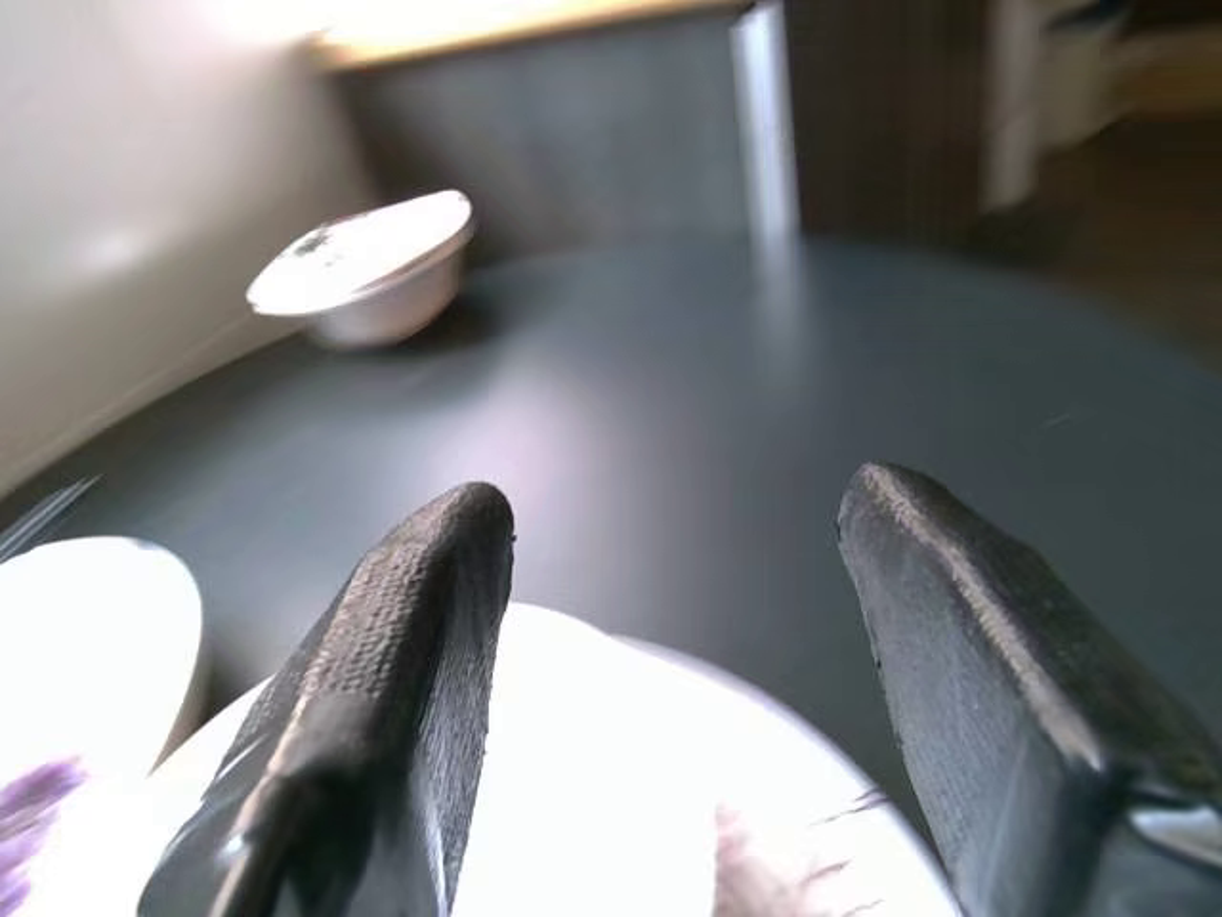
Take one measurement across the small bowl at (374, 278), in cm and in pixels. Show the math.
True size ≈ 12.9 cm
Endpoints: (257, 311), (461, 255)
Apparent size = sqrt((461 - 257)^2 + (311 - 255)^2) = 212 px
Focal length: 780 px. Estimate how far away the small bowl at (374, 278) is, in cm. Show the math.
Depth = focal length * true size / apparent size = 780 * 12.9 / 212 = 47.5 cm
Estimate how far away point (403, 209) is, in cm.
53.1
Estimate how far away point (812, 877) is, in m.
0.170
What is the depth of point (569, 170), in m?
0.545
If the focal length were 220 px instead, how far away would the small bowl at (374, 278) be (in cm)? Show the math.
Depth = focal length * true size / apparent size = 220 * 12.9 / 212 = 13.4 cm
